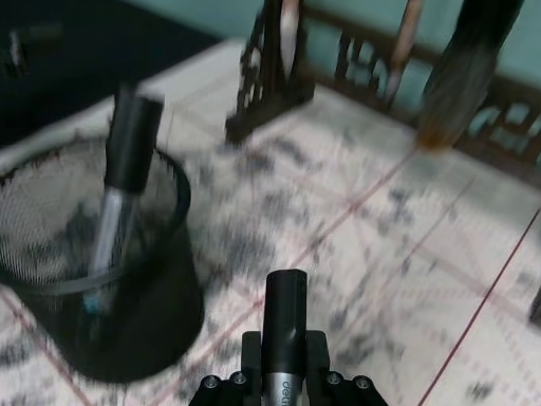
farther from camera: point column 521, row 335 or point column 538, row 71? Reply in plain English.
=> From the camera's viewpoint, the farther of point column 521, row 335 and point column 538, row 71 is point column 538, row 71.
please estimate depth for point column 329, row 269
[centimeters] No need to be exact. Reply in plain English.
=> Along the camera's viewing axis, point column 329, row 269 is 22 centimeters out.
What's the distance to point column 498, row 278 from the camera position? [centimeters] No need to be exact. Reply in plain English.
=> Measured from the camera, point column 498, row 278 is 22 centimeters away.
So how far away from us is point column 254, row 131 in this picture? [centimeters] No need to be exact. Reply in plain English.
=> The estimated depth of point column 254, row 131 from the camera is 29 centimeters.
